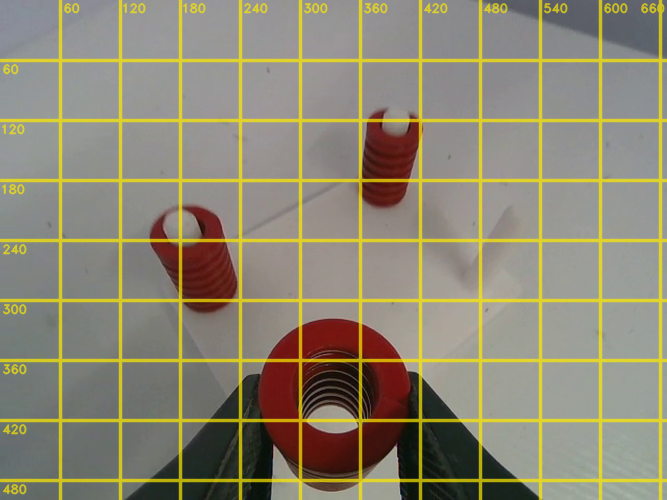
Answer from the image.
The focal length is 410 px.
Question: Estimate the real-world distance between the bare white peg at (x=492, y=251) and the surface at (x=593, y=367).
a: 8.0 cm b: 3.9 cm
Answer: a: 8.0 cm

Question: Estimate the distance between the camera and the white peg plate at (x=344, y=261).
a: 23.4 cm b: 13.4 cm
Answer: a: 23.4 cm

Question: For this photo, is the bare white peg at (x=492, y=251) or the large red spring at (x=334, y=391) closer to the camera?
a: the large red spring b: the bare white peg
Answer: a: the large red spring

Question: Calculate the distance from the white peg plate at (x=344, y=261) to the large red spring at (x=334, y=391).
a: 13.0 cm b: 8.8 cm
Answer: a: 13.0 cm

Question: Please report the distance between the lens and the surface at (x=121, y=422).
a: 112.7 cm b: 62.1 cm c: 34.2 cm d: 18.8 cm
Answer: d: 18.8 cm

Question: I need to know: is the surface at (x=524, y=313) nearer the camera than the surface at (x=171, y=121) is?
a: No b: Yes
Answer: b: Yes

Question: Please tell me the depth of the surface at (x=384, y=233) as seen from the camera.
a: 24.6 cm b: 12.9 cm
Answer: a: 24.6 cm

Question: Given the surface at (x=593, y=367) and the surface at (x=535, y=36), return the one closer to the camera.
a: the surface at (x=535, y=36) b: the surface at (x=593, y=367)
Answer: b: the surface at (x=593, y=367)

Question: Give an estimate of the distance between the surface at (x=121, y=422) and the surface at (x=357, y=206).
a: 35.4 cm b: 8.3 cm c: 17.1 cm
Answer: c: 17.1 cm

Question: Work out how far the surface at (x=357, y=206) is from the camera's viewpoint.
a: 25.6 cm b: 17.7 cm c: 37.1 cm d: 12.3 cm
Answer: a: 25.6 cm

